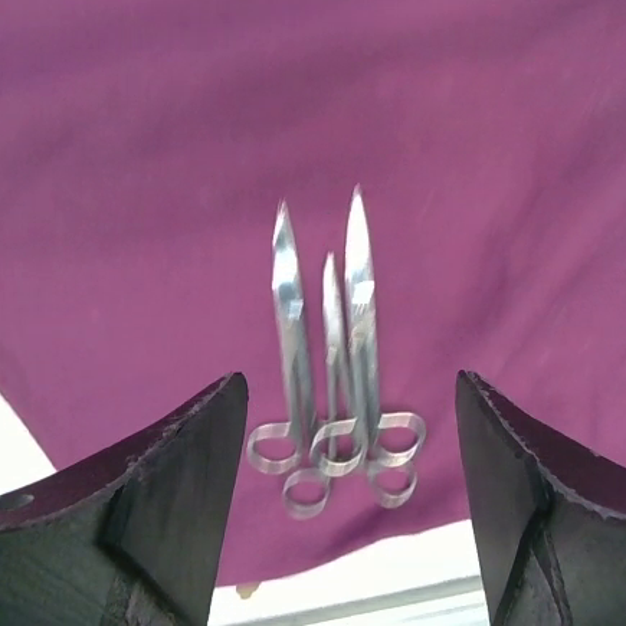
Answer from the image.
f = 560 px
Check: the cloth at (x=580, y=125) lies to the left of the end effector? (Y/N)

N.

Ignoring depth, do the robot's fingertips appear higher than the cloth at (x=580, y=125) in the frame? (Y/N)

N.

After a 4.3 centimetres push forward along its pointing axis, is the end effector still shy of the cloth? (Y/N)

Y.

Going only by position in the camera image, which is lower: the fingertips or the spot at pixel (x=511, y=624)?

The spot at pixel (x=511, y=624).

